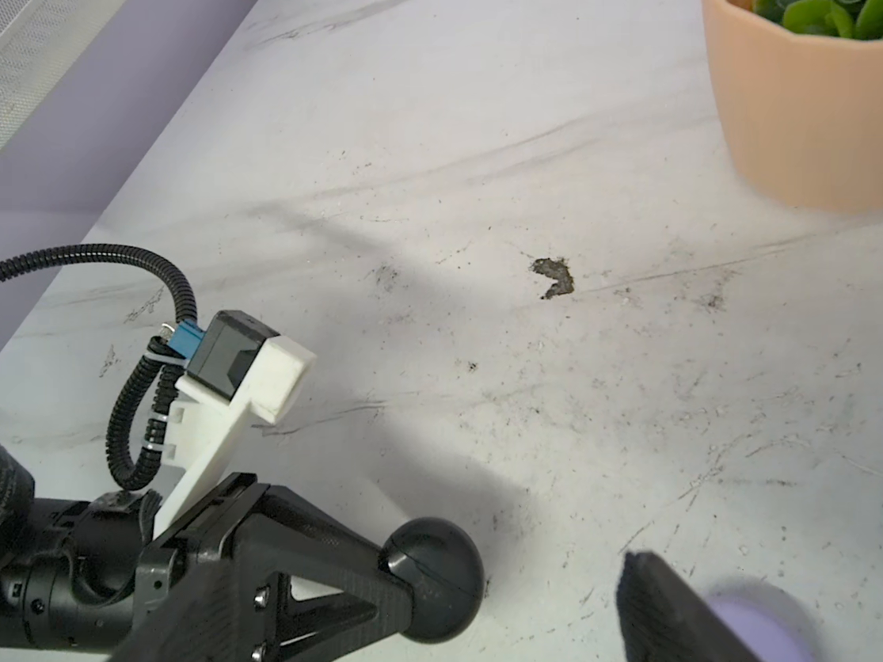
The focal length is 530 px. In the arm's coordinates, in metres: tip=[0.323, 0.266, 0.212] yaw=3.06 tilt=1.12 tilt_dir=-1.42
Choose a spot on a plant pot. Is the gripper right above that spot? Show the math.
Plant pot: at (850, 123)
Going straight down, the gripper lands at: (598, 632)
Gap right in the picture ≈ 0.145 m
Gap up in the picture ≈ 0.157 m
Picture right, in the arm's axes = (cos(yaw), sin(yaw)) = (cos(3.06), sin(3.06)) = (-0.997, 0.082)
Picture up, in the arm's axes = (-sin(yaw), cos(yaw)) = (-0.082, -0.997)
Move = gap right × picture right + gap up × picture up = 0.145 × (-0.997, 0.082) + 0.157 × (-0.082, -0.997) = (-0.157, -0.145) m
New position = tip + move = (0.323, 0.266) + (-0.157, -0.145) = (0.166, 0.121) m
Length of the move = √((-0.157)² + (-0.145)²) = 0.214 m
Lined up (within 0.02 m)? 0.214 ≥ 0.02, so no
